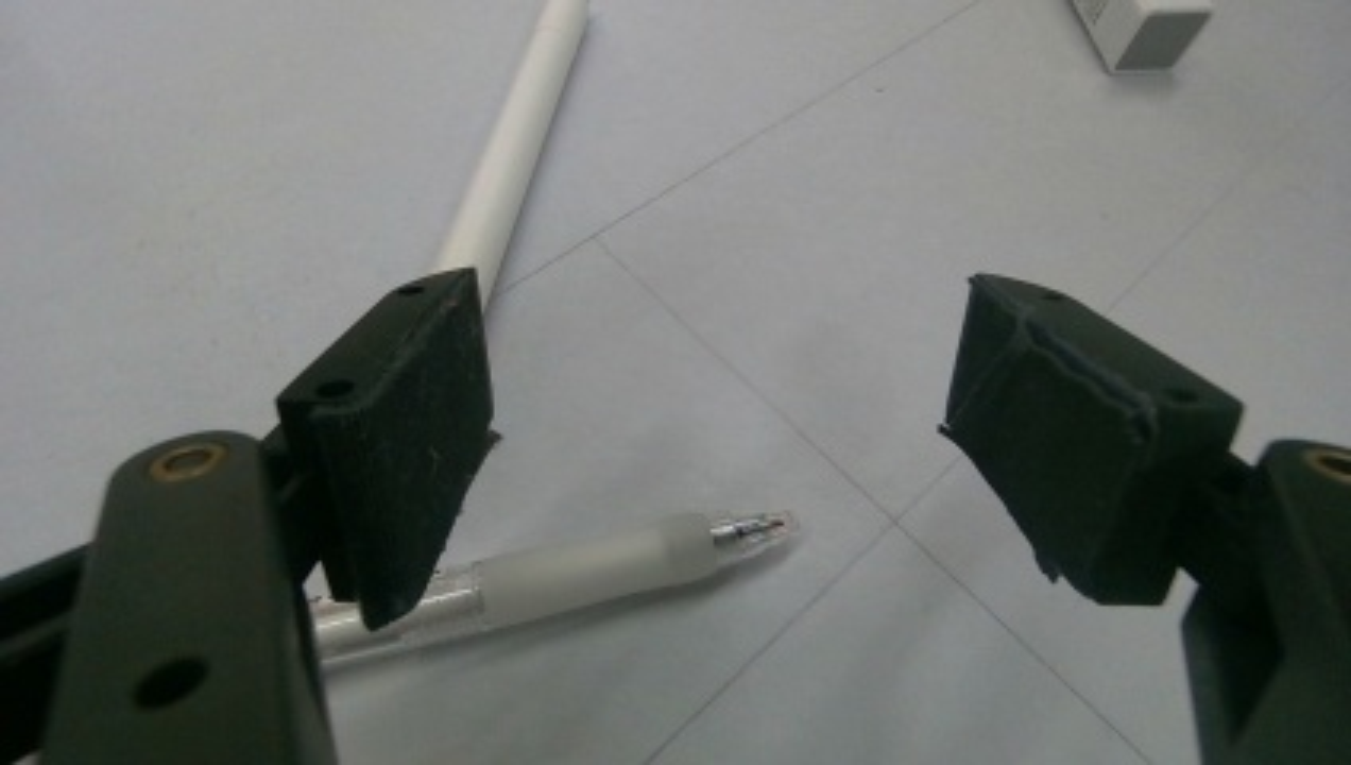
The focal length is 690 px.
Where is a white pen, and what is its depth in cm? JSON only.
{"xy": [536, 581], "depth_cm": 11.5}
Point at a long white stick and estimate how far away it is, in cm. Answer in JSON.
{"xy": [489, 208], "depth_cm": 15.8}
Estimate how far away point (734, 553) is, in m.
0.12
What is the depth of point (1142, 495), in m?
0.07
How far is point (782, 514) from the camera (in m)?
0.12
